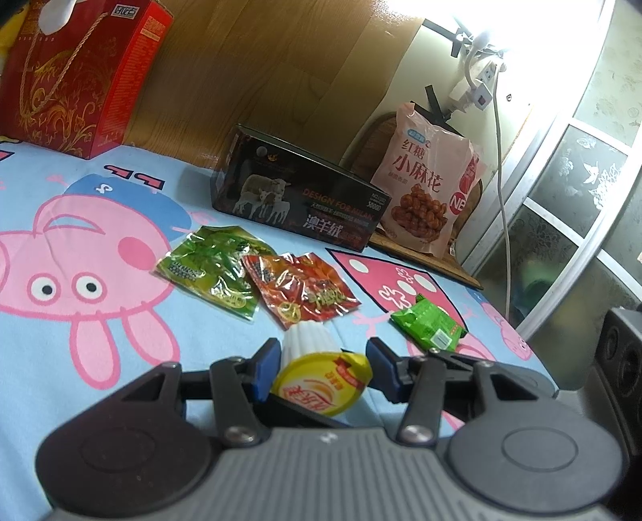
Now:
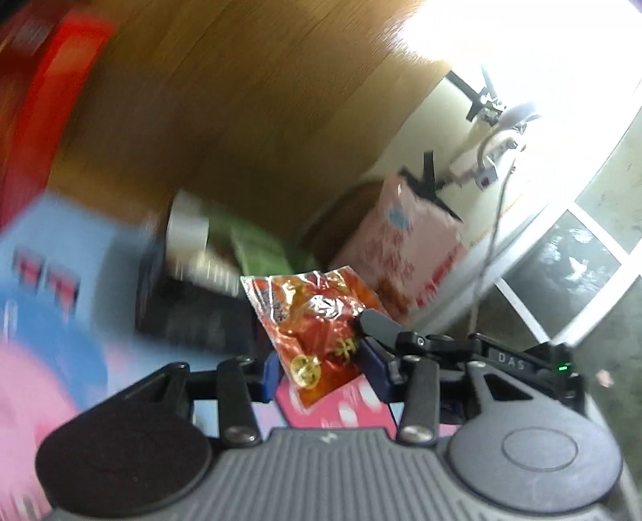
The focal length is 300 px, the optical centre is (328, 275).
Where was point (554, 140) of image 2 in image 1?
[539, 67]
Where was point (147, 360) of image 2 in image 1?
[225, 223]
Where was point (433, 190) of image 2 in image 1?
[443, 119]
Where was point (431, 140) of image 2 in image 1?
[428, 77]
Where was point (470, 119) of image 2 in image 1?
[454, 55]
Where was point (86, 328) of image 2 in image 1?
[173, 202]
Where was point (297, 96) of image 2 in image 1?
[314, 53]
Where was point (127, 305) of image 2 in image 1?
[205, 197]
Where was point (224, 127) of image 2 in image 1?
[264, 82]
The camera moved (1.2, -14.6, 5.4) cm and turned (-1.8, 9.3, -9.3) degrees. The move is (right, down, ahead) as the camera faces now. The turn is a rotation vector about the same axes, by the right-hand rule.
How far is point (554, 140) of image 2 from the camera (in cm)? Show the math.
Same point in image 1: (539, 67)
Lens distortion: too large to triangulate
Depth ≈ 49.0 cm
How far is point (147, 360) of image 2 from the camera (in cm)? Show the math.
Same point in image 1: (225, 223)
Lens distortion: too large to triangulate
Depth ≈ 20.0 cm
